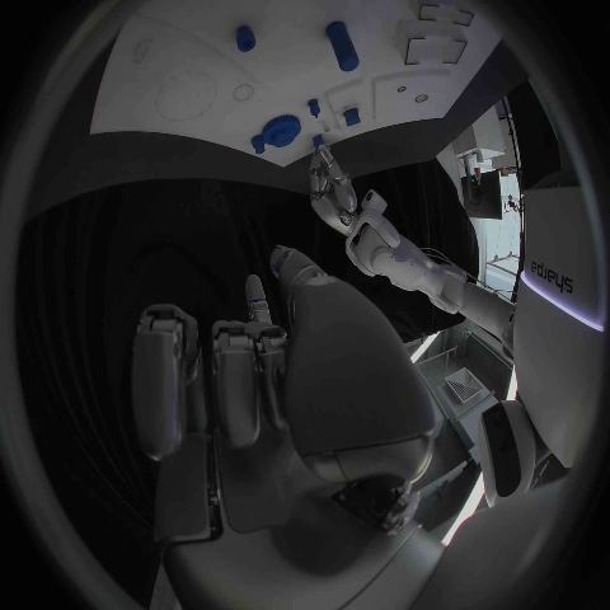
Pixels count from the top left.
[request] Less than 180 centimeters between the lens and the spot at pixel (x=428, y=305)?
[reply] yes
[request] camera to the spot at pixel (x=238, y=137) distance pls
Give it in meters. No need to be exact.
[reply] 0.21
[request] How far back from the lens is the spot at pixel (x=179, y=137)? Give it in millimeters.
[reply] 145
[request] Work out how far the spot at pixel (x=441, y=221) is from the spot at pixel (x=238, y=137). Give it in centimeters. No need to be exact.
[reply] 163
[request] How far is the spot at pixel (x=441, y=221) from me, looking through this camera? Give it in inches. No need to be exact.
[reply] 44
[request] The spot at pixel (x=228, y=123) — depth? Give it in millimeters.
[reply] 166
